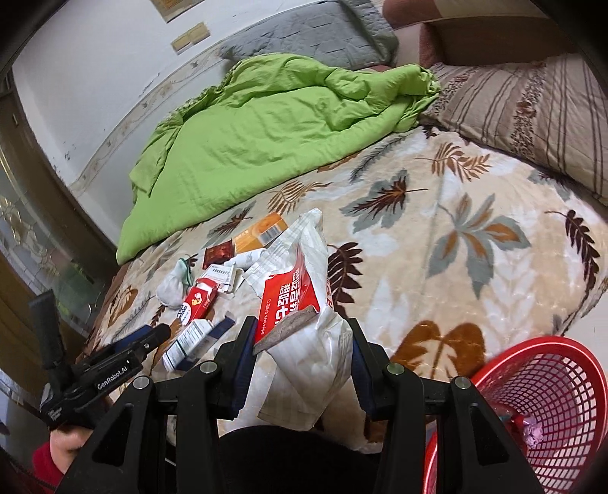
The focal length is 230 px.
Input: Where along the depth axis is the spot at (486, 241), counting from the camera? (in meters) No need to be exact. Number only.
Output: 0.21
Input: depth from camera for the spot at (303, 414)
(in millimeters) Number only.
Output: 98
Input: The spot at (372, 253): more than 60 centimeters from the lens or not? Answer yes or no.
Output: no
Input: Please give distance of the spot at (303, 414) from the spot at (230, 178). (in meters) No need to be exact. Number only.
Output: 0.66
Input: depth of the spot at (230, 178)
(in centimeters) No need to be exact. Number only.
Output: 63
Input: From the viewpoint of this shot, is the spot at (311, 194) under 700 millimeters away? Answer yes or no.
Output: yes
